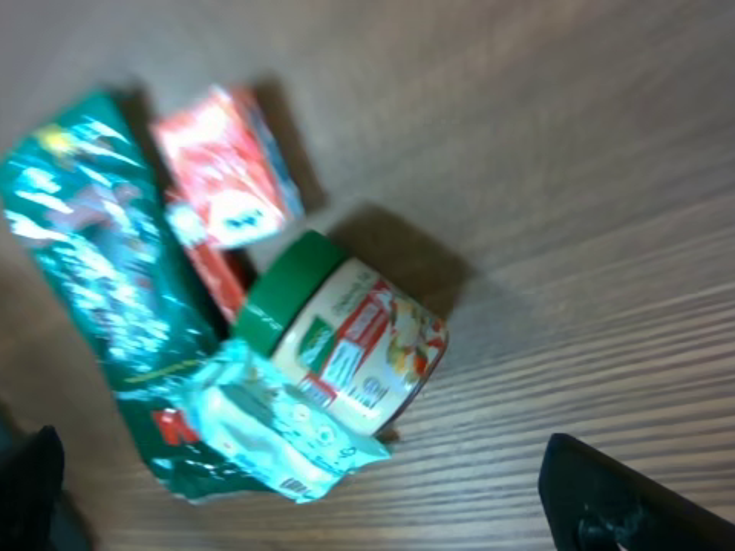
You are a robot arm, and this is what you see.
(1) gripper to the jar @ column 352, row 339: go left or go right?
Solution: right
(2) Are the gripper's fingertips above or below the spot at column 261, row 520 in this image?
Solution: above
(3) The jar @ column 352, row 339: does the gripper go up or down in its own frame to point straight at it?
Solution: down
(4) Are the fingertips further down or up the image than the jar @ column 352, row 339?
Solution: down
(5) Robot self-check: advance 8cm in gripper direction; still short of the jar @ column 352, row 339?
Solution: yep
